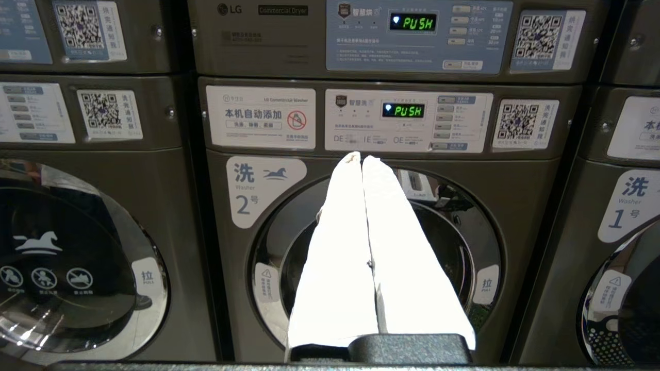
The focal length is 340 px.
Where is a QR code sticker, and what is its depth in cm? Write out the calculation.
Pixel: (539, 31)
Edge pixels: (517, 33), (558, 39)
Size in pixels = √((558 - 517)² + (39 - 33)²) = 41 px
Physical size ≈ 6.7 cm
Distance from the camera = focal length × physical size / size in pixels = 340 × 6.7 / 41 = 55.6 cm
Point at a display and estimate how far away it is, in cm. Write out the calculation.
Pixel: (404, 21)
Edge pixels: (390, 22), (435, 22)
Size in pixels = 435 - 390 = 45 px
Physical size ≈ 7.0 cm
Distance from the camera = focal length × physical size / size in pixels = 340 × 7.0 / 45 = 52.9 cm
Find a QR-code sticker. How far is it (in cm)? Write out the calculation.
Pixel: (109, 106)
Edge pixels: (82, 114), (137, 114)
Size in pixels = 137 - 82 = 55 px
Physical size ≈ 9.5 cm
Distance from the camera = focal length × physical size / size in pixels = 340 × 9.5 / 55 = 58.7 cm
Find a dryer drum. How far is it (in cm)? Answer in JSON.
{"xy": [455, 223], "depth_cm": 67.4}
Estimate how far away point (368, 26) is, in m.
0.522
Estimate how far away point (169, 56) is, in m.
0.589
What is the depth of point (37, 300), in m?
0.779
